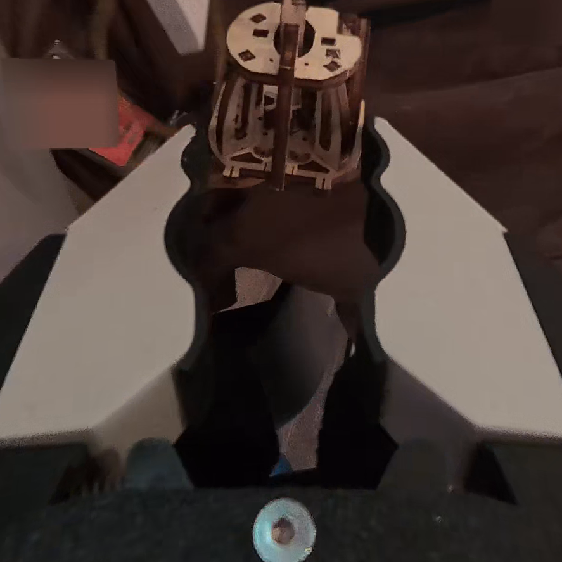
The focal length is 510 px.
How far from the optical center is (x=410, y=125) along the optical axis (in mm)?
346

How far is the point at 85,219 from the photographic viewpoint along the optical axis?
9.7 cm

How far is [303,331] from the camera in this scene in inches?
18.78

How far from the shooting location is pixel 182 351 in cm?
7.6

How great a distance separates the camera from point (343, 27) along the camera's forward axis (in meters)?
0.120

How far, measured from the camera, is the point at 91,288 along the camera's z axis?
0.085 metres
